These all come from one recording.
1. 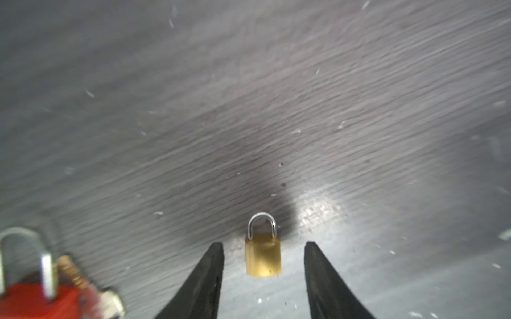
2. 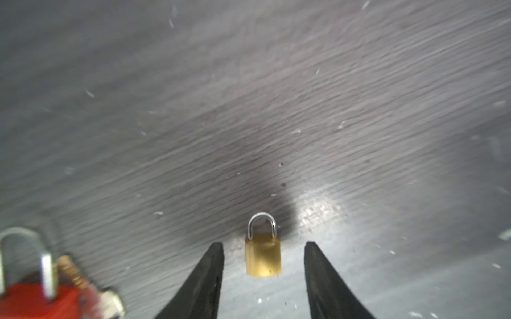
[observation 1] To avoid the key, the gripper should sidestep right.
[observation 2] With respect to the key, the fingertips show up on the right side of the frame.
